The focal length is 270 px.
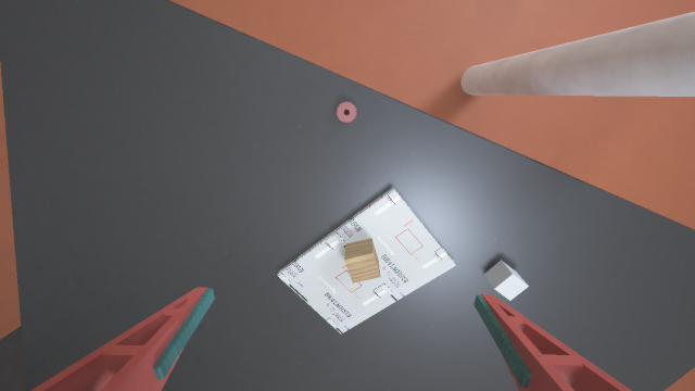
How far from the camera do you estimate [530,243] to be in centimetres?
36.8

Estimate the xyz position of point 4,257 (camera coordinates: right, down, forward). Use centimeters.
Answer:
(-159.8, 29.1, 123.9)

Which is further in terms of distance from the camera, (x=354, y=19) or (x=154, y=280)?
(x=354, y=19)

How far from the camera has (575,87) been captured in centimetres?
43.4

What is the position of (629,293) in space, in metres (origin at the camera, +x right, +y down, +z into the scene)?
(0.413, 0.144, 0.390)

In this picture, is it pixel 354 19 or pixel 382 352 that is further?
pixel 354 19

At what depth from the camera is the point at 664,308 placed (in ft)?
1.301

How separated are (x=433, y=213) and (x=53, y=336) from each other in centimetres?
69.1

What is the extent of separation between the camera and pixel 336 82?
0.305 m

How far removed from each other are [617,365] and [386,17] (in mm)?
982

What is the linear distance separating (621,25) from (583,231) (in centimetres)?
89.7

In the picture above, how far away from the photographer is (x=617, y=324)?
0.410 metres

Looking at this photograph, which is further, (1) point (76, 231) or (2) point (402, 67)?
(2) point (402, 67)

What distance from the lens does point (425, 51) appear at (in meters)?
0.862

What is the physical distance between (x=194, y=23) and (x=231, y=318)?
0.422 m

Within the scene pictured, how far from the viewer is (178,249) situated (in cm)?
39.7

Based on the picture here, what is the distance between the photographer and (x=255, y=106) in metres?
0.319
